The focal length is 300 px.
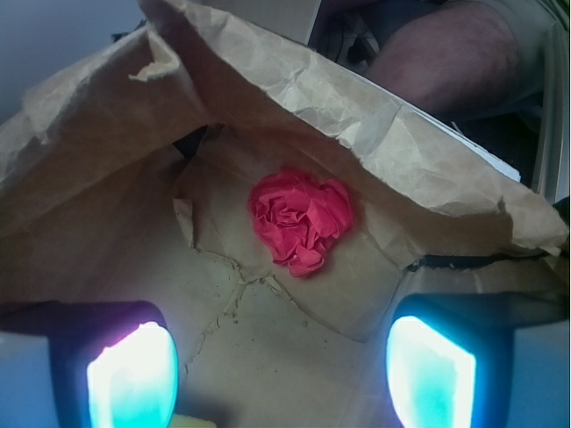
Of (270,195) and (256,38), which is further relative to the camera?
(270,195)

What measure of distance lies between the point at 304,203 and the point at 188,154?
9.1cm

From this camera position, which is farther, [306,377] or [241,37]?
[306,377]

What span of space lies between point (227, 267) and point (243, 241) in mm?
20

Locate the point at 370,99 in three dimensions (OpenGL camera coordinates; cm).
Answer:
(3.0, 3.6, -8.8)

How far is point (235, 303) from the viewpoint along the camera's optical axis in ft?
0.61

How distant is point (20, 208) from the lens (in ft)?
0.37

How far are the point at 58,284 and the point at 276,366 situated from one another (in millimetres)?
135

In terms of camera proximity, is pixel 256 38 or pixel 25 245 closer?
pixel 256 38

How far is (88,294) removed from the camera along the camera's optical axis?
0.17m

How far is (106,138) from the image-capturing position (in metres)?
0.10

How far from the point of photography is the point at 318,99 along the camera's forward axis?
3.20 inches

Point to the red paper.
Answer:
(301, 219)

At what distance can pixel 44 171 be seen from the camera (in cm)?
10.4

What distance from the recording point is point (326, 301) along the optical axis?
0.18m

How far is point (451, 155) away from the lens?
3.56 inches

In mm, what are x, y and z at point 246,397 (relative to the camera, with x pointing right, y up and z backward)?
(-14, -106, -170)

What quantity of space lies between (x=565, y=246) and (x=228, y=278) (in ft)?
0.53

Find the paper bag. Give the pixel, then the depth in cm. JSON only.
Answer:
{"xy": [103, 243], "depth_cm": 17.5}
